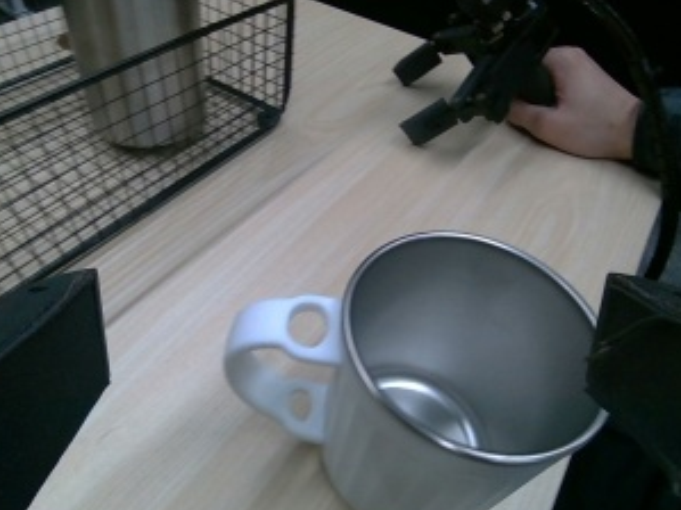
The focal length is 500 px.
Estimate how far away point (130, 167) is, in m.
0.355
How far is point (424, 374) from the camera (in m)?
0.239
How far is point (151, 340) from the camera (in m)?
0.263
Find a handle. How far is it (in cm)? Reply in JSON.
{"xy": [265, 388], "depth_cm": 20.4}
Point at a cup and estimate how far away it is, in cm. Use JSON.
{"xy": [452, 410], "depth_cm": 23.5}
